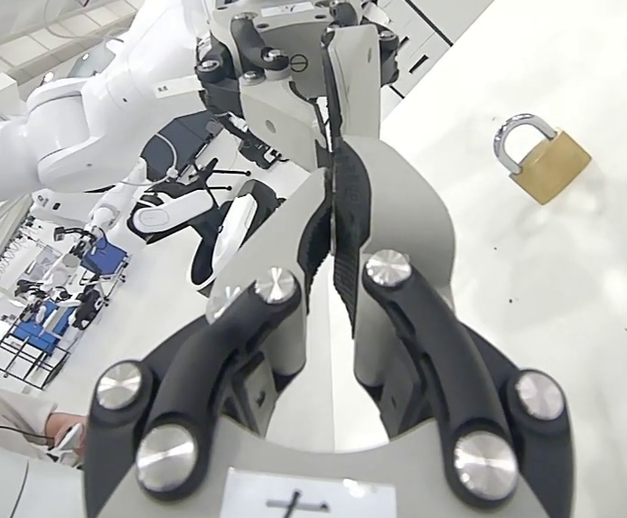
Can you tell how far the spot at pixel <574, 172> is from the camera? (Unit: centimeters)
About 27.3 centimeters.

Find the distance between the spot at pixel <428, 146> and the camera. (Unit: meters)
About 0.447 meters.

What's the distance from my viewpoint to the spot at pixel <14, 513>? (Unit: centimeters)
About 36.3 centimeters.

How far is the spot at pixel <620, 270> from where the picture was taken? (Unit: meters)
About 0.227 meters.

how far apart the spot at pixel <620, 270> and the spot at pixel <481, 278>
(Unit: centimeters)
About 8.9 centimeters.

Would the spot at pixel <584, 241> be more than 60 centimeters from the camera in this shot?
No.

